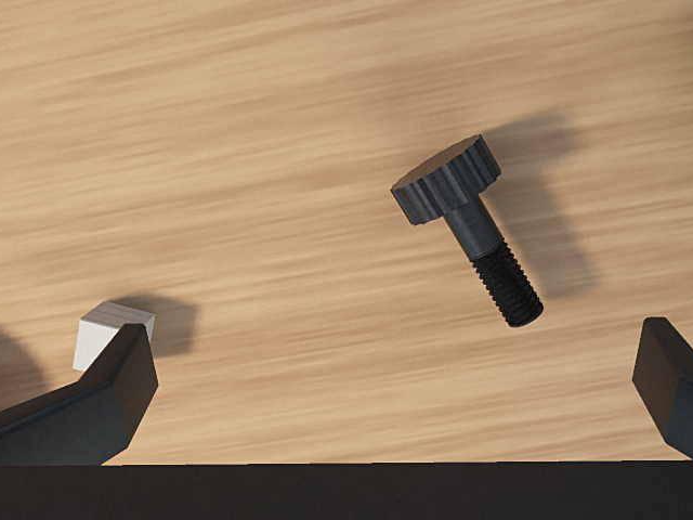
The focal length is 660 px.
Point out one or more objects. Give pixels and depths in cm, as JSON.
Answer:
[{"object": "bolt", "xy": [470, 221], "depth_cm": 29.4}, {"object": "block", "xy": [104, 329], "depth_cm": 33.0}]

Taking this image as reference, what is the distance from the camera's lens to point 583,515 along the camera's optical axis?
6.1 cm

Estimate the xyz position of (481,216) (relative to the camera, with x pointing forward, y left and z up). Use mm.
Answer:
(295, -61, 20)

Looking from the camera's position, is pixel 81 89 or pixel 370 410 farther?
pixel 370 410

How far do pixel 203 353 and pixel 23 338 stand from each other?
0.098 meters

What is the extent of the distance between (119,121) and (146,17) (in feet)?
0.169

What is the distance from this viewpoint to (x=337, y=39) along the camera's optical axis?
0.311 metres

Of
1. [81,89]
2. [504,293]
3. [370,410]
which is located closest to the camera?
[504,293]

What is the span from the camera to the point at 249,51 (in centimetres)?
31.6

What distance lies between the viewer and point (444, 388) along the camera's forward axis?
1.160ft

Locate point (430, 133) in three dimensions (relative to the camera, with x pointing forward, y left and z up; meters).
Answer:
(0.319, -0.041, 0.061)

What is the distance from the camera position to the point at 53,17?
32.0 centimetres

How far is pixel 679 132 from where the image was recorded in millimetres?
308

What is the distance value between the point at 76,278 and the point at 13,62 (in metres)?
0.110

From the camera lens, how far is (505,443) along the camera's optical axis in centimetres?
35.9

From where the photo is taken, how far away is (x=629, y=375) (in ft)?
1.124

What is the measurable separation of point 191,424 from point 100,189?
0.137m
